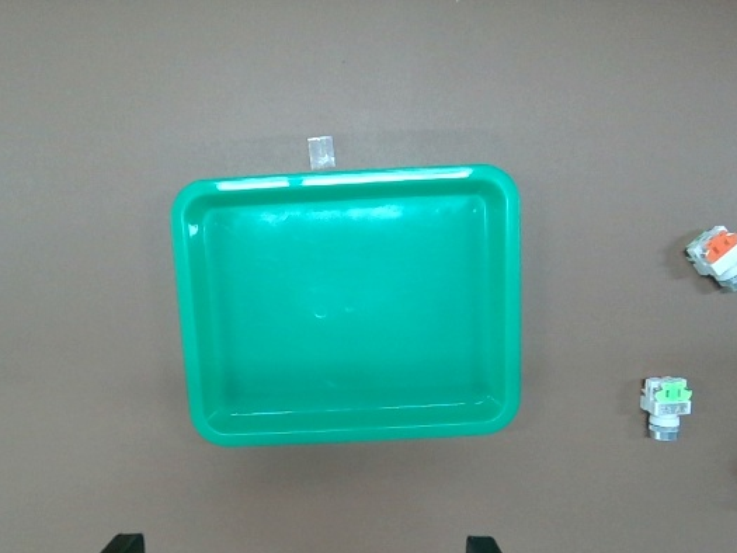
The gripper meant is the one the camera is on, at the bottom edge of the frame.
With depth held fixed, what translation aligns the gripper with the green tray at pixel (350, 183)?
(1) 1.8 centimeters right and 18.2 centimeters up
(2) 1.8 centimeters right and 18.2 centimeters down

(1)

Is the green tray at pixel (350, 183) beyond where the jaws end up after a 90 centimeters advance along their pointing direction?
(1) Yes
(2) No

(2)

